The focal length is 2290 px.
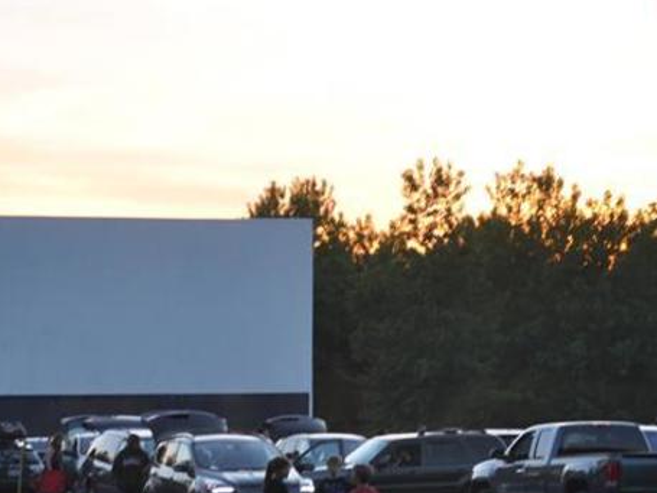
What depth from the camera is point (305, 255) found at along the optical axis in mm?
76640

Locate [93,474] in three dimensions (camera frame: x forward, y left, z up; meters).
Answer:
(47.01, 4.83, -4.68)

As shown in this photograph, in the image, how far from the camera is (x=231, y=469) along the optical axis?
34.4 meters

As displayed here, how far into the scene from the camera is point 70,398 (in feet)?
241

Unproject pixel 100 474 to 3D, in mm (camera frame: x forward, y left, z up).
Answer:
(46443, 4628, -4628)

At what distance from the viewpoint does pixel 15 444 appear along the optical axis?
54.1m

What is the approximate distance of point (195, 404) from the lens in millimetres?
74500

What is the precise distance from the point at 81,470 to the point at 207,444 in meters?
15.4

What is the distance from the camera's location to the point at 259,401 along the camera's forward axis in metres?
75.5

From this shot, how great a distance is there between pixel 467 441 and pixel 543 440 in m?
4.58

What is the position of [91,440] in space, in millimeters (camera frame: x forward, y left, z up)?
(54013, 5585, -4563)

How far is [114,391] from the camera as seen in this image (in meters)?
74.0

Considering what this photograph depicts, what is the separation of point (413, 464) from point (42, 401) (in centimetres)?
3489

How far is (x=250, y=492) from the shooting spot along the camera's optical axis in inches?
1319

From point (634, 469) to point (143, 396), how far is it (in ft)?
138

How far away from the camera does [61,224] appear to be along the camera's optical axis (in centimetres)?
7426
